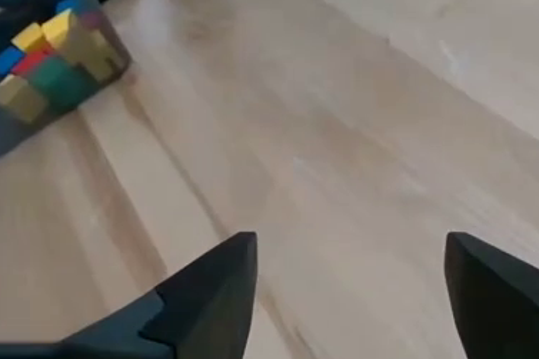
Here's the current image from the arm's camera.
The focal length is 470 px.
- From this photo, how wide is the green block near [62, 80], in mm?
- roughly 47 millimeters
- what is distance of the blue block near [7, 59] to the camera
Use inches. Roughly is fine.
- roughly 18 inches
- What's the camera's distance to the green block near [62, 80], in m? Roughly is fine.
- roughly 0.41 meters
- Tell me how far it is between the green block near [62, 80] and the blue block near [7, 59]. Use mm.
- roughly 80 millimeters
